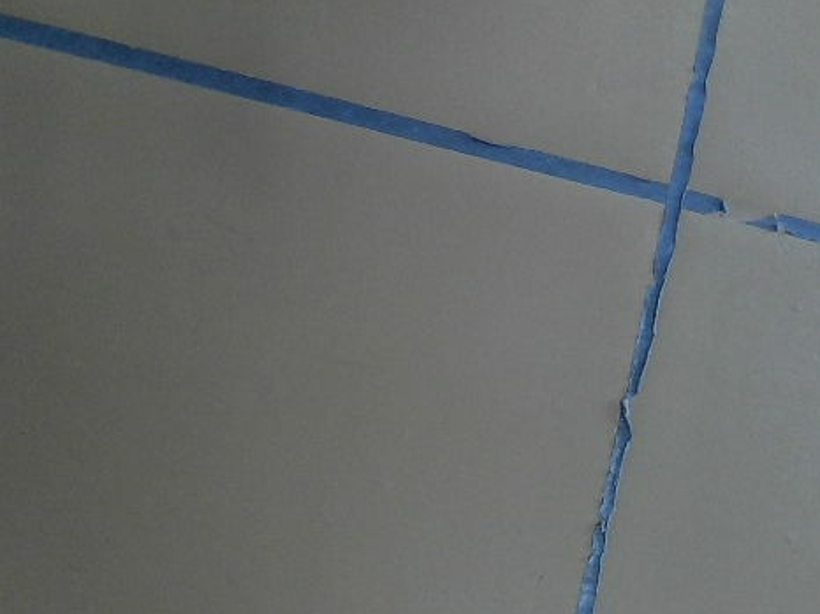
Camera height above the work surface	16 inches
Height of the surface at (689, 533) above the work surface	0 inches
